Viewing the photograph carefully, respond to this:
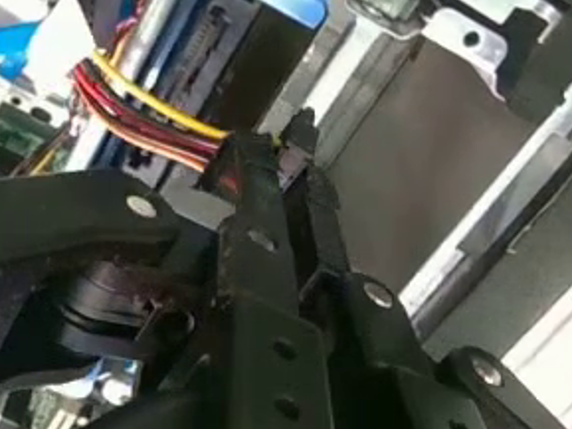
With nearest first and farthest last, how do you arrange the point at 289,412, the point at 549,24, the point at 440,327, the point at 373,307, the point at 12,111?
the point at 289,412 < the point at 373,307 < the point at 549,24 < the point at 440,327 < the point at 12,111

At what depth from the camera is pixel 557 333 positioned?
1.326 ft

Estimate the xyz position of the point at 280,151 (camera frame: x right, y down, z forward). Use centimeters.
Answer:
(-0.1, -1.3, 15.9)

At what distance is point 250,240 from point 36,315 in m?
0.032

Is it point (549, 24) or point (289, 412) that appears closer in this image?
point (289, 412)

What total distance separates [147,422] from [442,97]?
20.0 centimetres

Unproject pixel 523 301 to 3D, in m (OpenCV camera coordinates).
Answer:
(0.050, 0.019, 0.172)

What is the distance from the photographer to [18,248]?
0.289ft

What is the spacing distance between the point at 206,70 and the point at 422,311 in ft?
0.236

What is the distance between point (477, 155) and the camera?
0.213 m

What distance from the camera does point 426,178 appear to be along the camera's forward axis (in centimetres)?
24.1

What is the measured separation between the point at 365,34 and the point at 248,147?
1.37 inches

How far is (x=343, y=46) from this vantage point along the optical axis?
0.163 meters

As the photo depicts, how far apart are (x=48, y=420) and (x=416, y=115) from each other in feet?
0.788

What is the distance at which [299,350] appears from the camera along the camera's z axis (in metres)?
0.092

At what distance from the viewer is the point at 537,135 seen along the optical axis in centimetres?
16.1

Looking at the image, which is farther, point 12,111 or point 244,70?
point 12,111

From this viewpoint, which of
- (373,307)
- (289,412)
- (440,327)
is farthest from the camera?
(440,327)

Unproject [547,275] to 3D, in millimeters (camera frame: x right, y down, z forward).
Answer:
(54, 13, 169)

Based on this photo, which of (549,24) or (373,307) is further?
(549,24)

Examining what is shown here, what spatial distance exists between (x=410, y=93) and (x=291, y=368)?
0.218 m

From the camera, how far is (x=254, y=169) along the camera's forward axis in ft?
0.464

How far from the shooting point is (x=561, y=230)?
0.164 meters
